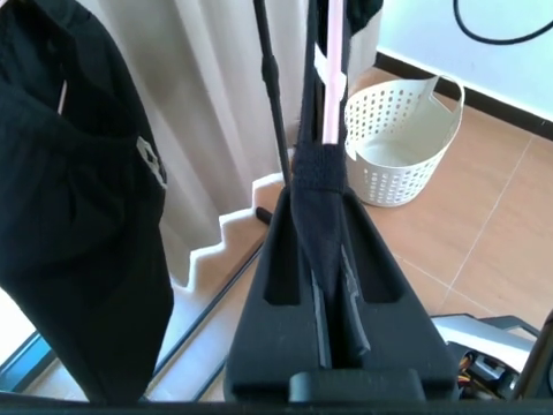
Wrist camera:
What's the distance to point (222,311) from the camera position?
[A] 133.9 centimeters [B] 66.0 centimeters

A

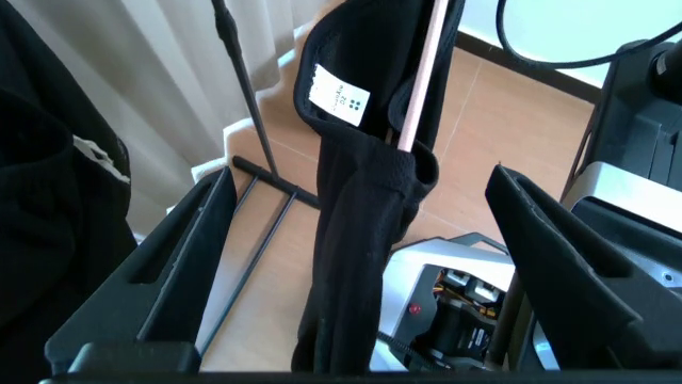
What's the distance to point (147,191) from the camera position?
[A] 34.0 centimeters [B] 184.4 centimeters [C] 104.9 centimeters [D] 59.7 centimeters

C

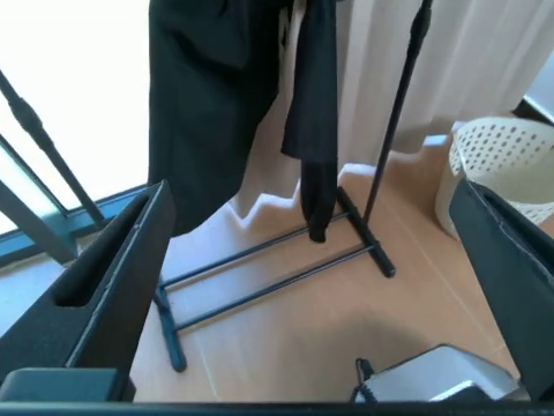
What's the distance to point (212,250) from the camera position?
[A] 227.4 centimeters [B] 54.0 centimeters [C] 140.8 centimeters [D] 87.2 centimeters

C

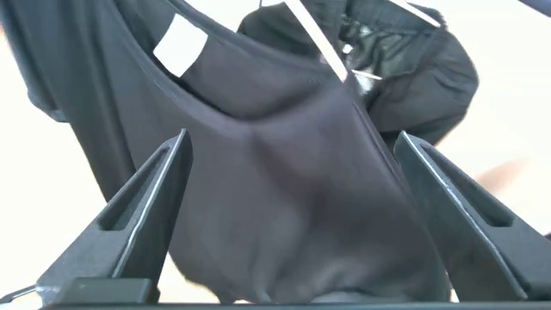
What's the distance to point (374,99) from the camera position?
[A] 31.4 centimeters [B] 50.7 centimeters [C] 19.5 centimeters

B

